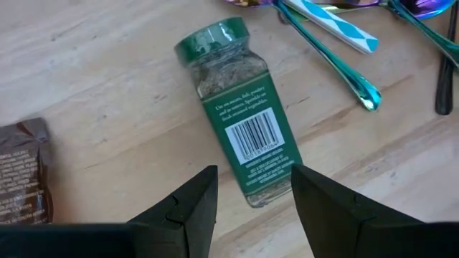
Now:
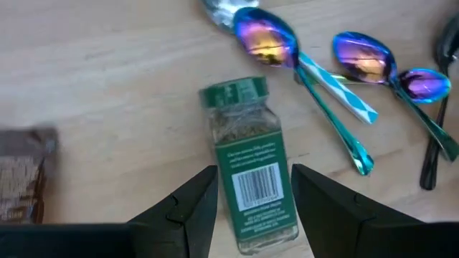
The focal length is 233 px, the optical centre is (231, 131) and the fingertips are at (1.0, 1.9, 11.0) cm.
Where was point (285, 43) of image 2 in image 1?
out of view
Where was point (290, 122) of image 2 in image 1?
[282, 68]
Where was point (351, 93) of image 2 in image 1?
[343, 22]
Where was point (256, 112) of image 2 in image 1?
[238, 58]
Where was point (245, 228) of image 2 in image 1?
[250, 181]
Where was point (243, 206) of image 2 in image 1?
[243, 159]
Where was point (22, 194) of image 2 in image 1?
[27, 186]
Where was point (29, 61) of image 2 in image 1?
out of view
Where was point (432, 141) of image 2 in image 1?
[445, 60]
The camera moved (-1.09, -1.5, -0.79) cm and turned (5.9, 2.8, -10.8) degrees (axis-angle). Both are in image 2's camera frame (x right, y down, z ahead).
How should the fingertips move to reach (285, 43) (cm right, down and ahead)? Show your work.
Same point in image 1: out of view, so can't triangulate
Depth: about 15.8 cm
Right of the camera = (x - centre x) * depth / focal length = (285 - 231) * 15.8 / 233 = 3.7 cm
Down from the camera = (y - centre y) * depth / focal length = (43 - 131) * 15.8 / 233 = -6.0 cm
Offset = (right, down, depth) - fingertips = (3.7, -6.0, 15.8) - (1.0, 1.9, 11.0) = (2.7, -7.9, 4.8) cm
If I closed now, would that point be between the fingertips? no
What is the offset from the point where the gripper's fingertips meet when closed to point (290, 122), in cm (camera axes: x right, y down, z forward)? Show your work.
Same point in image 1: (282, 68)
Lens distortion: small
Without the rotation = (282, 68) rotated by (-5.9, -2.8, 10.8) degrees = (278, 103)
Disparity in y = 103 - 122 = -19 px
Pixels from centre = 103 - 131 = -28 px
Depth = (focal length * move down - pixels from centre * move ahead) / disparity = (233 * (-1.5) - (-28) * (-0.79)) / (-19) = (-349.5 - 22.12) / (-19) = -371.62 / (-19) = 19.6 cm
Right of the camera = (x - centre x) * depth / focal length = (290 - 231) * 19.6 / 233 = 5.0 cm
Down from the camera = (y - centre y) * depth / focal length = (122 - 131) * 19.6 / 233 = -0.8 cm
Offset = (right, down, depth) - fingertips = (5.0, -0.8, 19.6) - (1.0, 1.9, 11.0) = (4.0, -2.7, 8.6) cm
If I closed now, would that point be between the fingertips? no
